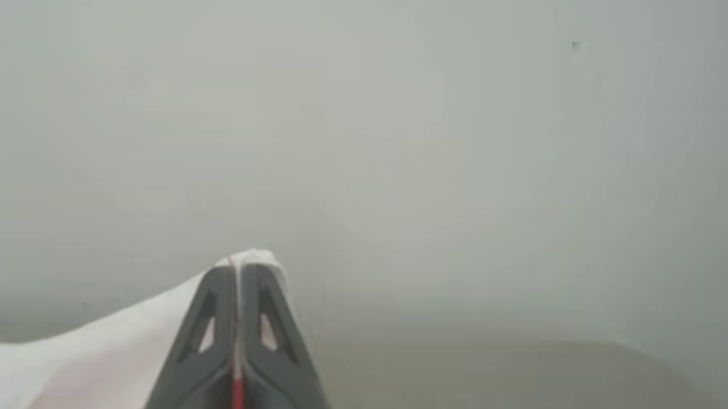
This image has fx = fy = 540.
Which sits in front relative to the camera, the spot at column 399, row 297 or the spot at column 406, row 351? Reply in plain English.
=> The nearer to the camera, of the spot at column 399, row 297 and the spot at column 406, row 351, is the spot at column 406, row 351.
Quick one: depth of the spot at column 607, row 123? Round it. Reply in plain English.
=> The spot at column 607, row 123 appears at a camera distance of 51 cm.
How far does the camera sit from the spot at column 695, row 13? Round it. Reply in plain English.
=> The distance between the lens and the spot at column 695, row 13 is 47 cm.
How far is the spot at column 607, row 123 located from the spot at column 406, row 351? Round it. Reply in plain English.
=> The distance from the spot at column 607, row 123 to the spot at column 406, row 351 is 26 cm.
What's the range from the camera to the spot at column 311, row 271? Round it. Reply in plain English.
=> From the lens, the spot at column 311, row 271 is about 55 cm away.
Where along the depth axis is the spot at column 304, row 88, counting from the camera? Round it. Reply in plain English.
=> The spot at column 304, row 88 appears at a camera distance of 46 cm.
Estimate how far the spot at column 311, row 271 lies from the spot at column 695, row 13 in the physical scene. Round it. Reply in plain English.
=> The distance of the spot at column 695, row 13 from the spot at column 311, row 271 is about 38 cm.
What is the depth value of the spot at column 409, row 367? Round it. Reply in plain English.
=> The distance between the camera and the spot at column 409, row 367 comes out to 42 cm.
